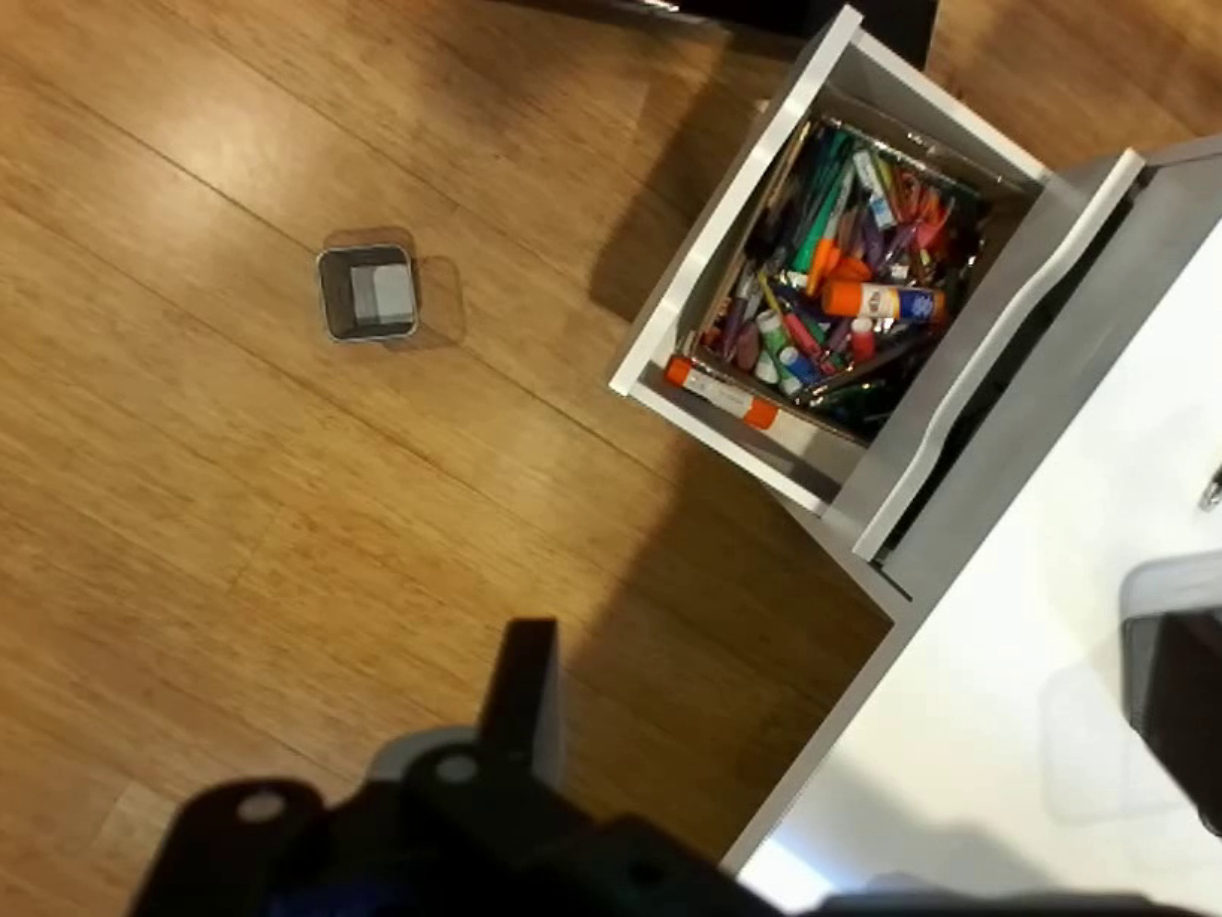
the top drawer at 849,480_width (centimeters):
24.6
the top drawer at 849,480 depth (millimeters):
845
